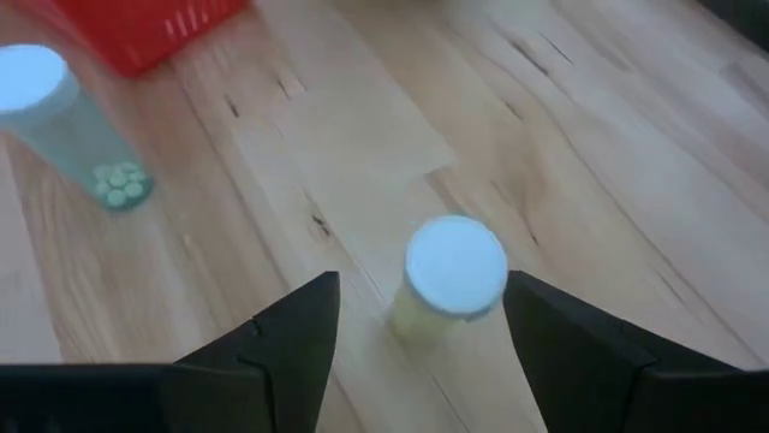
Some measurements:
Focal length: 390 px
Hauling the teal bottle at (49, 108) over to the pale yellowish white-capped bottle at (454, 270), which side of the teal bottle at (49, 108) is the leading side, left or right?
Answer:
Right.
In a left-right flipped copy of this picture, which side would the teal bottle at (49, 108) be on relative to the pale yellowish white-capped bottle at (454, 270), left or right?
Answer:
Right.
